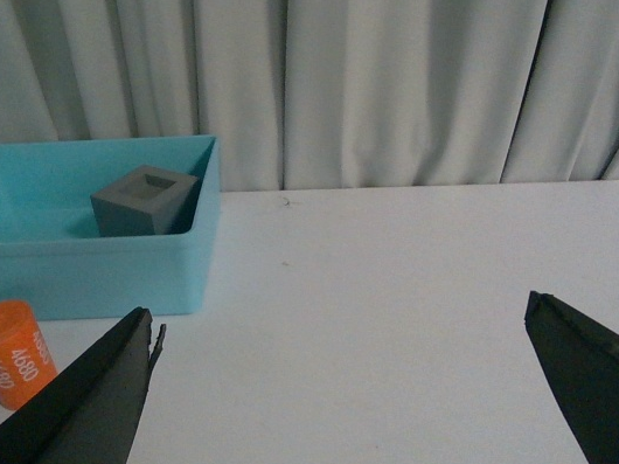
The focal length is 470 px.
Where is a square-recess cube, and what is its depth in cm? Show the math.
Location: (146, 201)
Edges: (91, 202), (192, 198)
Size in the image = √((192 - 91)² + (202 - 198)²) = 101 px
Real size ≈ 11.0 cm
Distance from the camera = focal length × real size / size in the image = 470 × 11.0 / 101 = 51.2 cm
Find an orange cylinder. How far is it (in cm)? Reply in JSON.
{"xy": [4, 334], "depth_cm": 34.7}
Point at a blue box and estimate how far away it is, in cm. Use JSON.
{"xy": [4, 227], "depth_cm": 62.2}
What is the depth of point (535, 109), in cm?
61.8
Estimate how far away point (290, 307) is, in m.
0.480
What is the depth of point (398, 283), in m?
0.512
